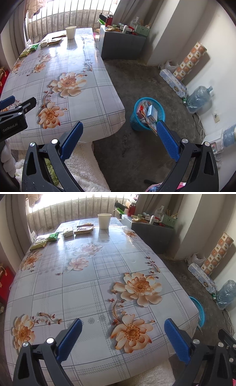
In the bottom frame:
**Question:** How far is the small white pack located at column 68, row 232 from me, looking through this camera? Roughly is fine. Spell it out.
**Answer:** forty centimetres

**Question:** Which sits closer to the camera, the green packet located at column 54, row 237 or the white paper cup located at column 104, row 220, in this frame?
**Answer:** the green packet

**Question:** What's the distance between the white paper cup located at column 104, row 220 and the flowered table located at column 82, row 286? Roughly is fine. Spell it out.
**Answer:** thirty-nine centimetres

**Question:** I'm trying to tell which is farther from the camera, the flowered table located at column 82, row 286 or the brown wrapper located at column 84, row 229.
**Answer:** the brown wrapper

**Question:** Looking at this photo, what's the depth of point column 175, row 280? Roughly is fine. Spell it out.
**Answer:** thirty centimetres

**Question:** which one is more distant point column 148, row 368 or point column 67, row 231
**Answer:** point column 67, row 231

**Question:** Compare the depth of point column 203, row 289 and point column 54, row 262; which is closer to the camera?
**Answer:** point column 54, row 262

**Question:** the depth at point column 96, row 342? Roughly is fine. Spell it out.
**Answer:** eighteen centimetres

